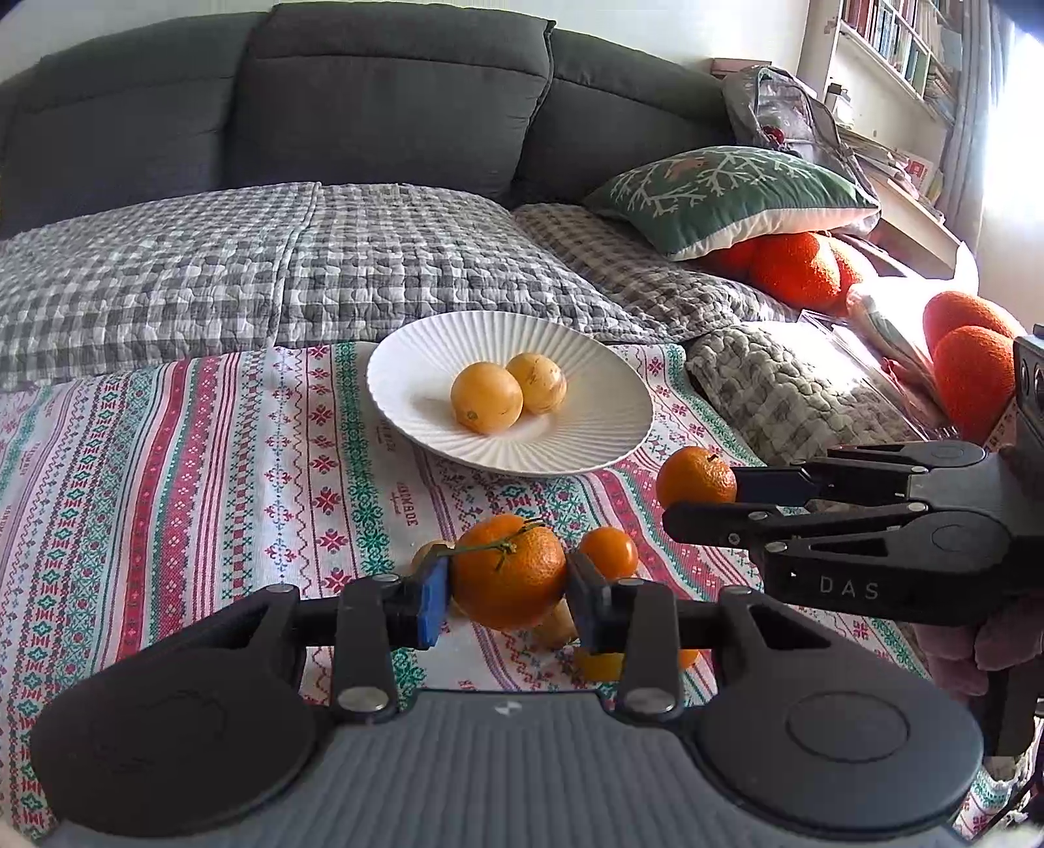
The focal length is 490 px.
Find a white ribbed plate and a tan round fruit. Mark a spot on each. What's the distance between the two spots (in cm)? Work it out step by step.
White ribbed plate: pixel (603, 419), depth ≈ 35.9 cm
Tan round fruit: pixel (483, 396), depth ≈ 32.5 cm
Gap across the image ≈ 8.9 cm
Depth gap = 35.9 - 32.5 = 3.4 cm
Total distance = √(gap across the image² + depth gap²) = √(8.9² + 3.4²) = 9.5 cm
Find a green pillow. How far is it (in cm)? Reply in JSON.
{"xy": [701, 201], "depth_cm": 53.1}
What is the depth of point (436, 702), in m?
0.06
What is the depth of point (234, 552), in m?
0.23
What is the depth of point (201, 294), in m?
0.36
